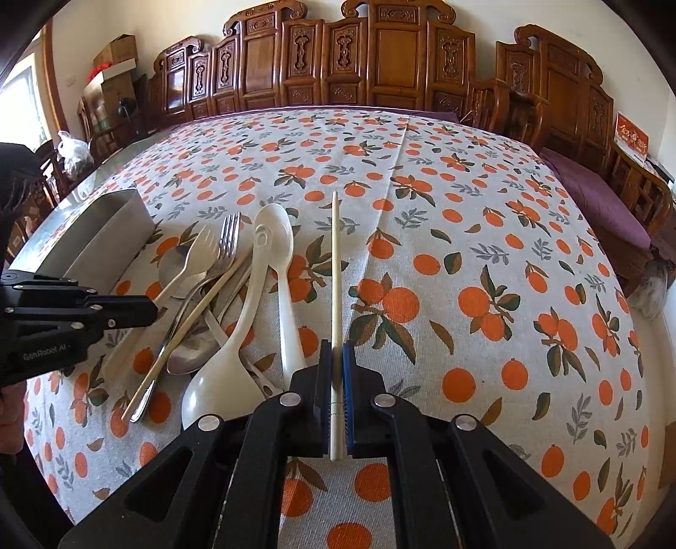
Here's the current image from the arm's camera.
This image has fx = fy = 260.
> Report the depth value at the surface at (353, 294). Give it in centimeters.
17.5
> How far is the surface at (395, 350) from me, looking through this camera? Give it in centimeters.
14.7
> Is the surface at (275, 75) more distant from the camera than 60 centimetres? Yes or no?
yes
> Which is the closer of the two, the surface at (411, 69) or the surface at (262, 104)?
surface at (411, 69)
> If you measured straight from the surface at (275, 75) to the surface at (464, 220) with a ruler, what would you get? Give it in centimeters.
134.4
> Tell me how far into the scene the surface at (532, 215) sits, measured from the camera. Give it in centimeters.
23.4
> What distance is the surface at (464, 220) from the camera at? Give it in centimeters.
22.5
